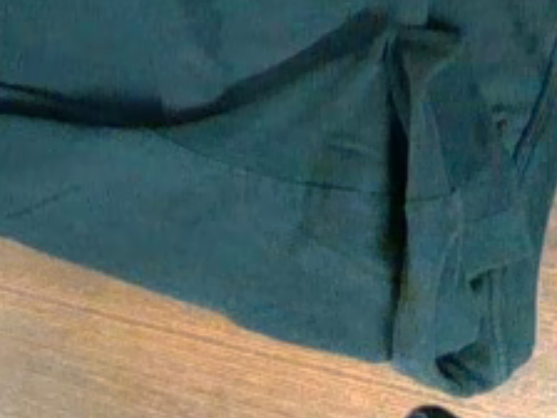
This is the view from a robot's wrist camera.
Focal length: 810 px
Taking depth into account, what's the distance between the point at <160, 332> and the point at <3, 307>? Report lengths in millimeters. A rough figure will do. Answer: 94 mm.
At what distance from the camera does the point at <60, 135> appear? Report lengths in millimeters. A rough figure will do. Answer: 420 mm.
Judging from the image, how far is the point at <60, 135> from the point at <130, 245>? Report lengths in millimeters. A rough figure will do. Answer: 70 mm.
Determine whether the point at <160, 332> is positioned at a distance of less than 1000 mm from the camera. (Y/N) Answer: Y.
